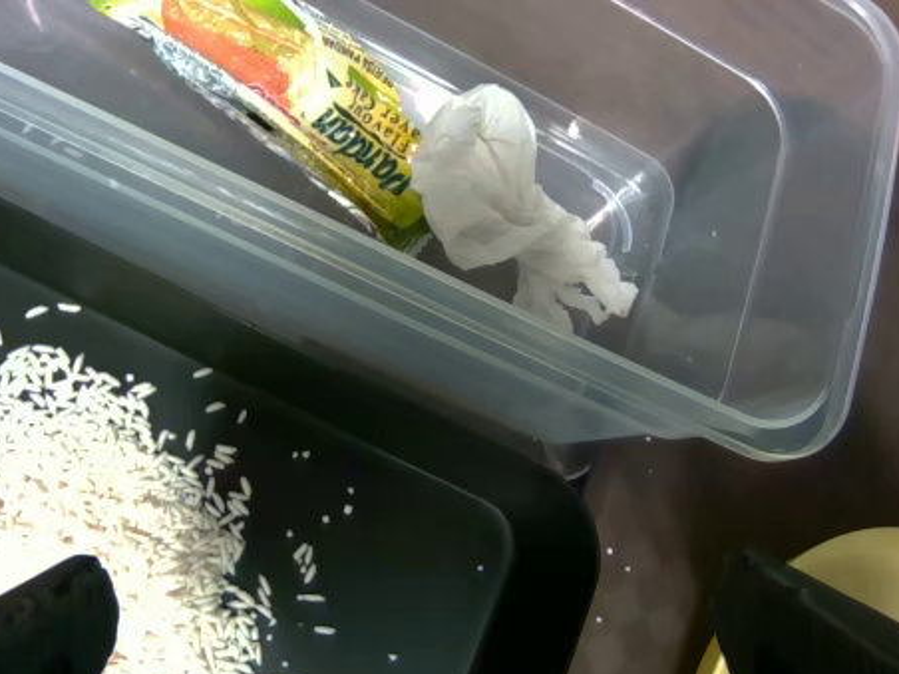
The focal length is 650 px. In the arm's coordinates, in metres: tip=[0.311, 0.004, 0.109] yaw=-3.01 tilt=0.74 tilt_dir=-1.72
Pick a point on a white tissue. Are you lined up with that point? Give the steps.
White tissue: at (514, 199)
Where the gripper would land if lowered straight down: (311, 553)
Offset right in the picture ≈ 0.050 m
Offset up in the picture ≈ 0.104 m
Picture right, in the arm's axes = (cos(yaw), sin(yaw)) = (cos(-3.01), sin(-3.01)) = (-0.991, -0.131)
Picture up, in the arm's axes = (-sin(yaw), cos(yaw)) = (0.131, -0.991)
Move = offset right · picture right + offset up · picture up = 0.050 · (-0.991, -0.131) + 0.104 · (0.131, -0.991) = (-0.036, -0.110) m
Goal = tip + move = (0.311, 0.004) + (-0.036, -0.110) = (0.275, -0.106) m
Length of the move = √((-0.036)² + (-0.110)²) = 0.116 m
Lined up (within 0.02 m)? 0.116 ≥ 0.02, so no
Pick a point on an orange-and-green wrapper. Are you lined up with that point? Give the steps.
Orange-and-green wrapper: at (305, 90)
Where the gripper would land if lowered straight down: (311, 553)
Offset right in the picture ≈ -0.012 m
Offset up in the picture ≈ 0.156 m
Picture right, in the arm's axes = (cos(yaw), sin(yaw)) = (cos(-3.01), sin(-3.01)) = (-0.991, -0.131)
Picture up, in the arm's axes = (-sin(yaw), cos(yaw)) = (0.131, -0.991)
Move = offset right · picture right + offset up · picture up = -0.012 · (-0.991, -0.131) + 0.156 · (0.131, -0.991) = (0.032, -0.153) m
Goal = tip + move = (0.311, 0.004) + (0.032, -0.153) = (0.343, -0.149) m
Length of the move = √(0.032² + (-0.153)²) = 0.156 m
Lined up (within 0.02 m)? 0.156 ≥ 0.02, so no
